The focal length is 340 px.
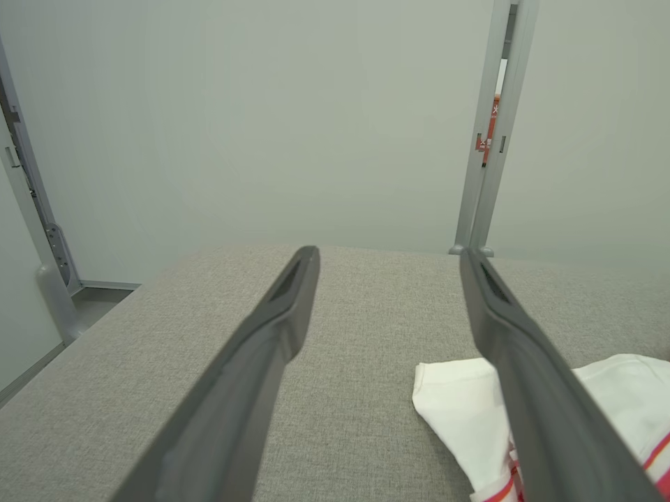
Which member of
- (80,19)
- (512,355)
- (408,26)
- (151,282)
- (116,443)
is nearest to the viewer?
(512,355)

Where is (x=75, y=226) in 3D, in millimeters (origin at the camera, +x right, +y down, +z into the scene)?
(-620, -61, 881)

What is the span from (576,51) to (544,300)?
1.733 ft

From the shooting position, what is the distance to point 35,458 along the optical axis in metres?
0.24

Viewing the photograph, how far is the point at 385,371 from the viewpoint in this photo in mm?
282

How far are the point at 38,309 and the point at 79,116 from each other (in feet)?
1.31

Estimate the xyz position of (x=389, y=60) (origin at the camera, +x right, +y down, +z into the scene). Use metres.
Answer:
(0.103, -0.366, 0.632)

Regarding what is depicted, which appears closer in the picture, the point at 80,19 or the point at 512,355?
the point at 512,355

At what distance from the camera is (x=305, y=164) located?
0.74 meters

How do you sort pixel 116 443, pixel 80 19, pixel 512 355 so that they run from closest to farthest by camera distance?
1. pixel 512 355
2. pixel 116 443
3. pixel 80 19

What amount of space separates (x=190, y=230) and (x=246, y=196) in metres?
0.17

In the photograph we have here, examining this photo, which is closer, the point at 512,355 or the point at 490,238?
the point at 512,355

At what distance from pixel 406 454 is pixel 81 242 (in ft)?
3.16

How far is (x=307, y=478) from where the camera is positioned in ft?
0.71

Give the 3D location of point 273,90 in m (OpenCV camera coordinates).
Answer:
(-0.120, -0.319, 0.685)

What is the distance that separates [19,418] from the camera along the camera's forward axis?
0.891 ft

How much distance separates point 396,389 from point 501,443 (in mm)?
91

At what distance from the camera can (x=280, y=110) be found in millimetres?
701

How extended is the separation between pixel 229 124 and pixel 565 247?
0.81 metres

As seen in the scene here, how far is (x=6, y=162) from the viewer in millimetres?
591

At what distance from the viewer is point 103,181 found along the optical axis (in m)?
0.82

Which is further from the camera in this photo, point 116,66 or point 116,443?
point 116,66

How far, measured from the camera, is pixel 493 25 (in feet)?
1.91
